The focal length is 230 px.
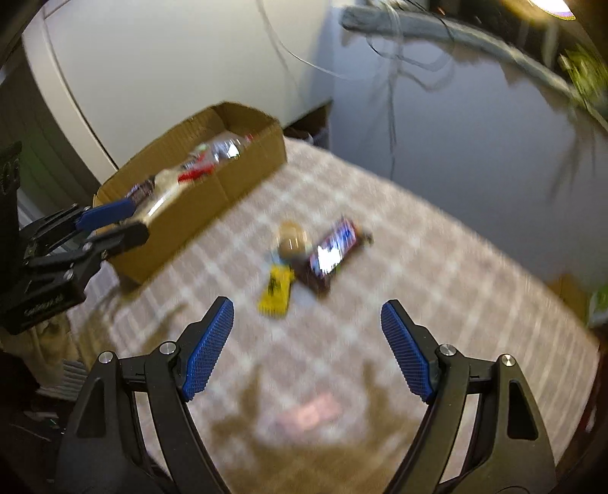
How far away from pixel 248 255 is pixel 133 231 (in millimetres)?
123

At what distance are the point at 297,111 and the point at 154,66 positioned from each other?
419 millimetres

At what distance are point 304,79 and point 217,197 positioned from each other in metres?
0.485

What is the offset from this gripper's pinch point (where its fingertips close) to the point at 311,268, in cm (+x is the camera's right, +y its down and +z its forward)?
(0.5, -1.3, 7.5)

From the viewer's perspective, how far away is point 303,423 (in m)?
0.146

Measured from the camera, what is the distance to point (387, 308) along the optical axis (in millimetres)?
105

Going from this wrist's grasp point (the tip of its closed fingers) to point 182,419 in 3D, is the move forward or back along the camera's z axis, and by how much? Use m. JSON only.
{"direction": "back", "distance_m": 0.087}

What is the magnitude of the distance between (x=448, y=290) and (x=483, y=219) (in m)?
0.556

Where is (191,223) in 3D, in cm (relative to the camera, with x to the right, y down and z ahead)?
(-12.7, -2.0, 24.0)

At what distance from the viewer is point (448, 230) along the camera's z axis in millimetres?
229

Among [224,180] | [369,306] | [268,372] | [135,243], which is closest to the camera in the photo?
[135,243]

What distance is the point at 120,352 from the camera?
181 mm

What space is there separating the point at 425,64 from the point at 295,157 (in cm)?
43.9

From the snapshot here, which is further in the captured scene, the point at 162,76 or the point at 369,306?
the point at 162,76

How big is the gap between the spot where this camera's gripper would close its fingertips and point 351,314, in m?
0.083

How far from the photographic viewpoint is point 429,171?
61.1 centimetres

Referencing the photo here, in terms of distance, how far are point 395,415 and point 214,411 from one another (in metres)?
0.154

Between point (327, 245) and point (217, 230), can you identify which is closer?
point (327, 245)

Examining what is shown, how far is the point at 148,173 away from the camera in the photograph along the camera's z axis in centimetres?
30.2

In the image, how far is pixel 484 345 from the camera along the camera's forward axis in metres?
0.159

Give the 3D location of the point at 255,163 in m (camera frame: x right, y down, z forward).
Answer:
(-0.058, -0.091, 0.260)

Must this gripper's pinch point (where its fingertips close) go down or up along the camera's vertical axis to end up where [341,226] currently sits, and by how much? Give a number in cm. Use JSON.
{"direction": "up", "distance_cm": 5.0}

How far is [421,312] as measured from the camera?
0.188 metres

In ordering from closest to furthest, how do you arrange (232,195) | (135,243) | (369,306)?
(135,243)
(369,306)
(232,195)

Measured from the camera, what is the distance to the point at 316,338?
0.619 ft

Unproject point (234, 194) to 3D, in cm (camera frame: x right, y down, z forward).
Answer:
(-8.4, -5.5, 26.7)
